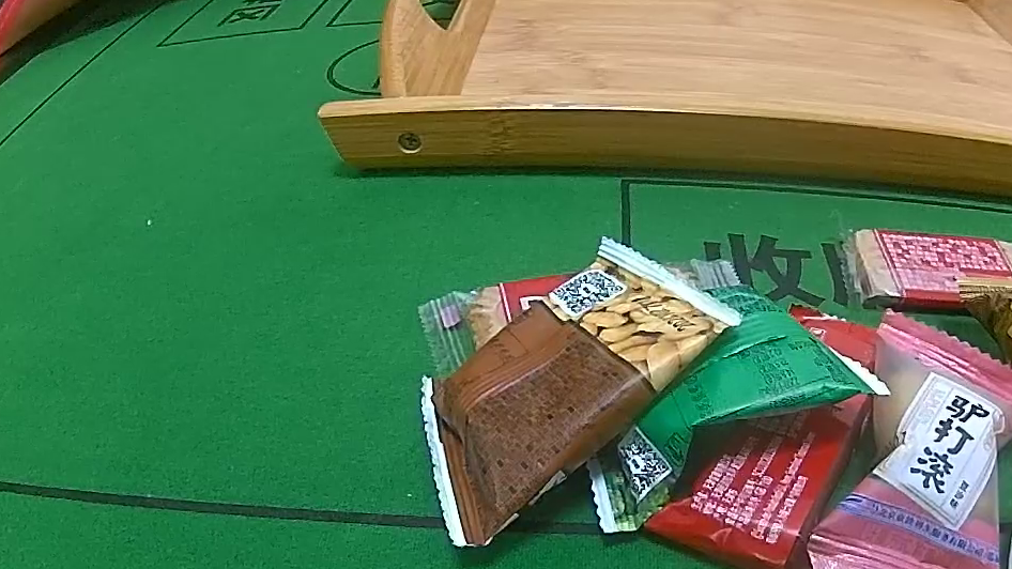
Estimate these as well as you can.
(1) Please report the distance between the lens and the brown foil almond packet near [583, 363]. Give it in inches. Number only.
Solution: 6.8
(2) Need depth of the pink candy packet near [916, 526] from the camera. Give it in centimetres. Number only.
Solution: 15.5
